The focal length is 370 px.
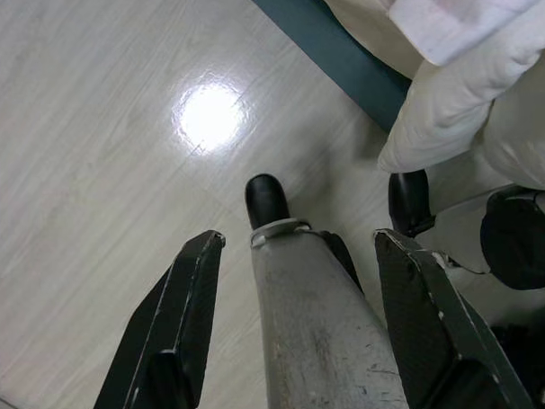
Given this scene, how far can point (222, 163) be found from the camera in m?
0.616

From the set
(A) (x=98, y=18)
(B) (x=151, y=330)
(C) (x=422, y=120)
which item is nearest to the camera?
(B) (x=151, y=330)

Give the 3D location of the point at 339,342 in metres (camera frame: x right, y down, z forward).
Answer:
(0.028, 0.058, 0.152)

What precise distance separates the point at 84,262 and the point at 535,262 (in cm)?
65.0

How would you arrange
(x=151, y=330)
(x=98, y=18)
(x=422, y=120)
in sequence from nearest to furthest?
(x=151, y=330) < (x=422, y=120) < (x=98, y=18)

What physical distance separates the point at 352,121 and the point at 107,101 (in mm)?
406

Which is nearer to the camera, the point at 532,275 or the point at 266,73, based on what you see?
the point at 532,275

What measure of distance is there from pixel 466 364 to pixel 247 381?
672 mm

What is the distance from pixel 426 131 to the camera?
0.296 m

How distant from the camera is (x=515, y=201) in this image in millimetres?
311

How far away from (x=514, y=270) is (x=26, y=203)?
709mm

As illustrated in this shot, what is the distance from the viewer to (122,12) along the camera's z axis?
57.7 centimetres

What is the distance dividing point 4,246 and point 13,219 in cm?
5.1

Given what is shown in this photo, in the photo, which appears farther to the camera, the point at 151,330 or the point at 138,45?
the point at 138,45

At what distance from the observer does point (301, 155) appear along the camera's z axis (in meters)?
0.612

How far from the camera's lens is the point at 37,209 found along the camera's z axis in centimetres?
62.8

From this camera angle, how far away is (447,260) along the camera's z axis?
20.65 inches

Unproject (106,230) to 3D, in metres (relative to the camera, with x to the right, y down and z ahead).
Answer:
(-0.288, 0.045, 0.636)

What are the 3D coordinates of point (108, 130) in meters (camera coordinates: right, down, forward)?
(-0.274, -0.123, 0.611)

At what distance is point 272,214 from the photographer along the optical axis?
0.600 meters

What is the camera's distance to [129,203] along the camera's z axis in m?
0.631

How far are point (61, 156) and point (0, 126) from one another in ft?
0.351
